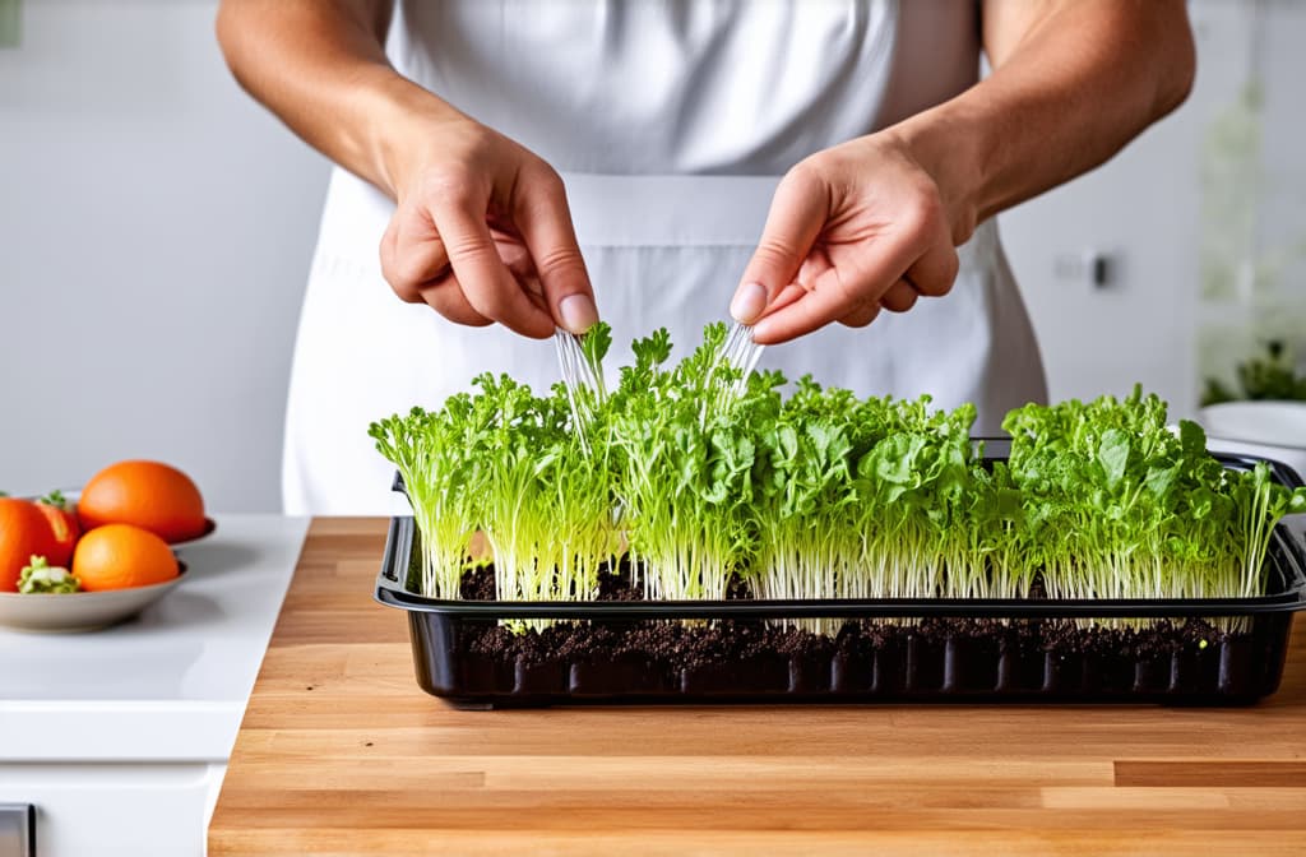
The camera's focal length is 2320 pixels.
Question: So how far away from us is the orange fruit at pixel 144,500 in this picture?
A. 0.62 m
B. 2.87 m
C. 1.33 m
D. 0.29 m
Answer: C. 1.33 m

Question: How far from the camera would you say point 380,338 is?
A. 1.55 m
B. 0.76 m
Answer: A. 1.55 m

Question: Compute the depth of point 768,268 in camera coordinates.
A. 1.16 m
B. 1.81 m
C. 0.48 m
D. 0.74 m
Answer: A. 1.16 m

